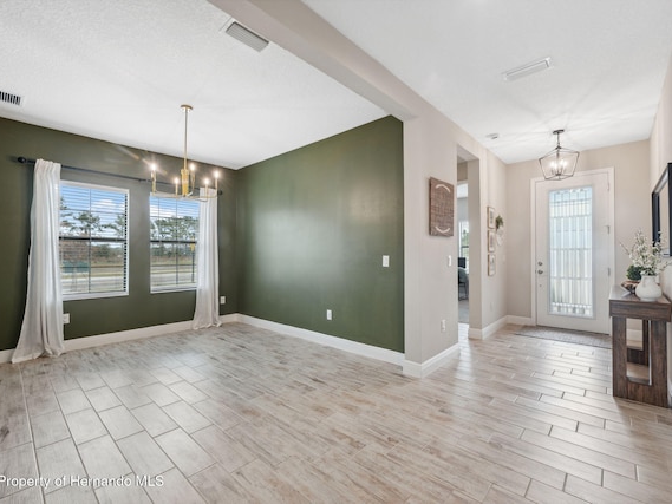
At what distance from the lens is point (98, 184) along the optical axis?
4.39 m

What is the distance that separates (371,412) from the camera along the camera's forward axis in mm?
2571

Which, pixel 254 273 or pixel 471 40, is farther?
pixel 254 273

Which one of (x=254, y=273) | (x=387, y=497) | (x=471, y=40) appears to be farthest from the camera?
(x=254, y=273)

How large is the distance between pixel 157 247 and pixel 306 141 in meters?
2.81

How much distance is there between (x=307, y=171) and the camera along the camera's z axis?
15.6 feet

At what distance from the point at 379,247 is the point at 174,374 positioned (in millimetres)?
2619

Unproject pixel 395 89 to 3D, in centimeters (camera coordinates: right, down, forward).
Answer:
(52, -144, 290)

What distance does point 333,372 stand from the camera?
11.3 feet

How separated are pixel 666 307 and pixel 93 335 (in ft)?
19.9

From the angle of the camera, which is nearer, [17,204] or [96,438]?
[96,438]

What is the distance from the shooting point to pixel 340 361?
12.3 ft

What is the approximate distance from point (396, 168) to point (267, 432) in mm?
2928

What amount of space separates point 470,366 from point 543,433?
132 cm

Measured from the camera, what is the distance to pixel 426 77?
2944 millimetres

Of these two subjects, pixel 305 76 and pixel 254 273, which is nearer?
pixel 305 76

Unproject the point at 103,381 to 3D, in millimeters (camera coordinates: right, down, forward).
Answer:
(-2255, 1258, 3105)

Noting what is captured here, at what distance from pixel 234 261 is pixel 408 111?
4083 millimetres

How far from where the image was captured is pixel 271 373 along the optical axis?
3.37m

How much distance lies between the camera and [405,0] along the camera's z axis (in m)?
2.05

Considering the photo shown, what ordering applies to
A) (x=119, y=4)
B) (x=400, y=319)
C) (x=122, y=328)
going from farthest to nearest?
1. (x=122, y=328)
2. (x=400, y=319)
3. (x=119, y=4)

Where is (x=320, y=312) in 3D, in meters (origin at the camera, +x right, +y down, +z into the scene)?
(-0.22, 0.83, 4.52)

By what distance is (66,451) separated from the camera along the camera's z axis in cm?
202
